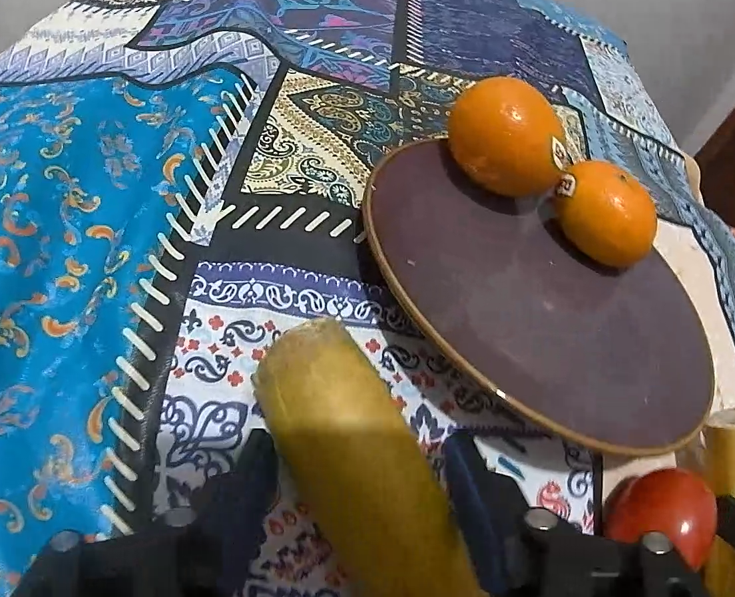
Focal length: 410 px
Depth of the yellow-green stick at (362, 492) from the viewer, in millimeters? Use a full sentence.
The z-distance from the camera to the yellow-green stick at (362, 492) is 91 mm.

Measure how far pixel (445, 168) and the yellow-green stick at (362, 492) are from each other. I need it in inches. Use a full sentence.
distance from pixel (445, 168) to the yellow-green stick at (362, 492) is roughly 6.4 in

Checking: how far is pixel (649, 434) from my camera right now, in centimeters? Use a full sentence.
The distance from the camera to pixel (649, 434) is 12.0 cm.

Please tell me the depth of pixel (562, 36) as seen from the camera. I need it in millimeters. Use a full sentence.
The depth of pixel (562, 36) is 357 mm.

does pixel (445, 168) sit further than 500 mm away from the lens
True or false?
false

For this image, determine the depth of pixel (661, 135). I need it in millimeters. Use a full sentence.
Relative to the camera, pixel (661, 135) sits at a depth of 337 mm.

